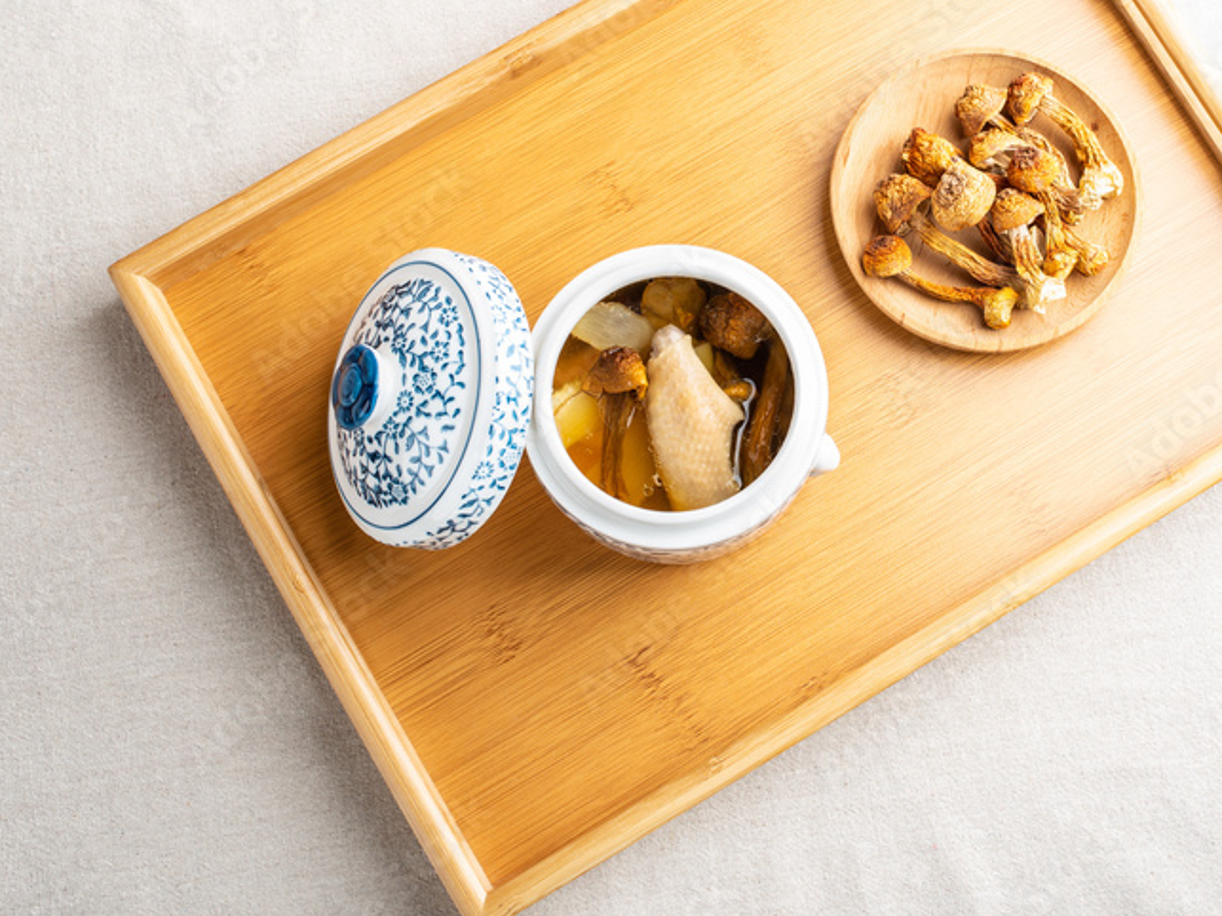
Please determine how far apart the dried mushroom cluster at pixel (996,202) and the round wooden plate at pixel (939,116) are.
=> about 4.5 centimeters
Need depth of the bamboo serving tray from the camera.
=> about 54.2 centimeters
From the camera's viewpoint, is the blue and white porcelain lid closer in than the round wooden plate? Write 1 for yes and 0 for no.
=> 1
